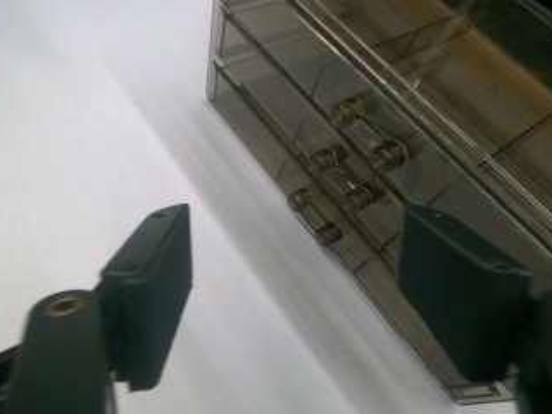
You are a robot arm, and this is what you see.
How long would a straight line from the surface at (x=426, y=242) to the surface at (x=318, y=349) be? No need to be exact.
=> 12 centimeters
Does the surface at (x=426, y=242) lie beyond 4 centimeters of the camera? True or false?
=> true
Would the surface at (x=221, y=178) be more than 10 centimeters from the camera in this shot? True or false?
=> true
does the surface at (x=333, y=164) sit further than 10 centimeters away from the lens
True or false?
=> true
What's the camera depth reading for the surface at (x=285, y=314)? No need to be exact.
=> 19 centimeters
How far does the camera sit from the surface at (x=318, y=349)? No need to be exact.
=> 19 centimeters
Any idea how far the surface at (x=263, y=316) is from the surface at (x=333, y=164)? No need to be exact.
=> 8 centimeters
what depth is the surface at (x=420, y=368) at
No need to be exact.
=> 20 centimeters
